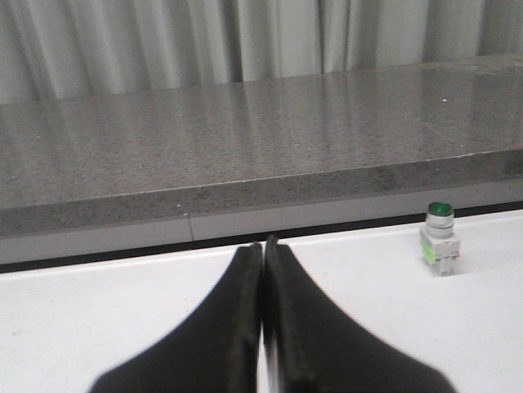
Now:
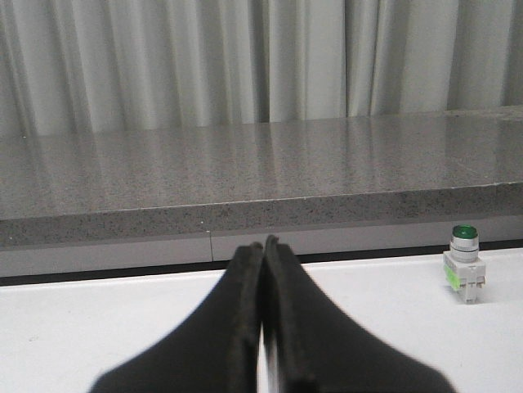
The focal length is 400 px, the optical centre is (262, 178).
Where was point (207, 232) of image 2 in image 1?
[185, 214]
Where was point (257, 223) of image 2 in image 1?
[235, 203]
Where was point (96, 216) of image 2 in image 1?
[68, 206]
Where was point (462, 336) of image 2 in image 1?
[436, 311]
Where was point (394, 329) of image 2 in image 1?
[372, 306]
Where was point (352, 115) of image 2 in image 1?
[328, 70]
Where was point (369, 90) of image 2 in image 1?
[345, 44]
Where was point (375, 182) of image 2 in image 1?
[352, 155]
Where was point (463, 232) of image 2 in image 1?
[439, 209]
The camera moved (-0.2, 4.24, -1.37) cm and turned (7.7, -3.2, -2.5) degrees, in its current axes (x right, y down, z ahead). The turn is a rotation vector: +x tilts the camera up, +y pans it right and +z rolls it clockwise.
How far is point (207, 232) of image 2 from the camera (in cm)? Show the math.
In image 1: (185, 214)
Lens distortion: small
Corrected for the turn = (185, 214) rotated by (-7.7, 3.2, 2.5) degrees = (204, 266)
Parallax in y = 266 - 232 = 34 px
Pixels from centre = 266 - 178 = 88 px
Depth = (focal length × move down - pixels from centre × move ahead) / parallax = (400 × 4.24 - 88 × (-1.37)) / 34 = (1696 - (-120.56)) / 34 = 1816.56 / 34 = 53.4 cm
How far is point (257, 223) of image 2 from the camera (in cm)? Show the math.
In image 1: (235, 203)
Lens distortion: small
Corrected for the turn = (235, 203) rotated by (-7.7, 3.2, 2.5) degrees = (255, 257)
Parallax in y = 257 - 223 = 34 px
Pixels from centre = 257 - 178 = 79 px
Depth = (focal length × move down - pixels from centre × move ahead) / parallax = (400 × 4.24 - 79 × (-1.37)) / 34 = (1696 - (-108.23)) / 34 = 1804.23 / 34 = 53.1 cm
